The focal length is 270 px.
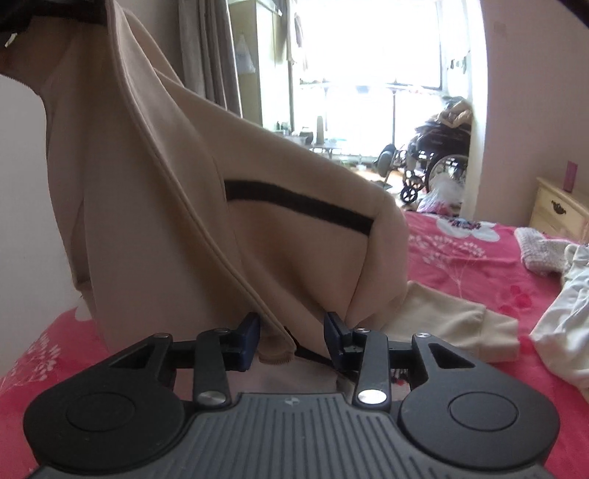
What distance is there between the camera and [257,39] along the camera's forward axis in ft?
4.916

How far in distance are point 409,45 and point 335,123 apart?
4.464ft

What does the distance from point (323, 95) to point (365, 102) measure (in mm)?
491

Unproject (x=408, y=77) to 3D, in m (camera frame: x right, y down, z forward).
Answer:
(1.306, -1.993, 2.452)

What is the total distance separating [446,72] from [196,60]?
8.598 ft

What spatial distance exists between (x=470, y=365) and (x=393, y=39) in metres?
3.471

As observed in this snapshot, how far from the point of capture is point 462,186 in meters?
1.581

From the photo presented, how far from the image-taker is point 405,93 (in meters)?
2.532

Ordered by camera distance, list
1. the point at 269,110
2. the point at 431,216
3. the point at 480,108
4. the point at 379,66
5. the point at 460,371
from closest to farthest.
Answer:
the point at 460,371 < the point at 431,216 < the point at 480,108 < the point at 269,110 < the point at 379,66

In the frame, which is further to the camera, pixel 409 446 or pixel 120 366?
pixel 120 366

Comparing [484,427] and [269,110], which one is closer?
[484,427]

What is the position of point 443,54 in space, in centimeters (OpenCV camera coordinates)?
(169.9, -224.8, 214.1)

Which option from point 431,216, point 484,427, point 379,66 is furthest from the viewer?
point 379,66

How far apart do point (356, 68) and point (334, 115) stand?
0.650m

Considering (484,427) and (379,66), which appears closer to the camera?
(484,427)

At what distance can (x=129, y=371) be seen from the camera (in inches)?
2.36

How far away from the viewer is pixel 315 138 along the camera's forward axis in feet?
6.533

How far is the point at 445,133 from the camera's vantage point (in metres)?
1.600

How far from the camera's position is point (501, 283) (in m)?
0.459

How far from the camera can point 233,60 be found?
131.7 centimetres

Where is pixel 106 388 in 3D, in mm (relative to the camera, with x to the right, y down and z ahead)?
(-46, 33, 51)

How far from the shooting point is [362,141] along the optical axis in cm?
294.0

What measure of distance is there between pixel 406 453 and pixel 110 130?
158 mm
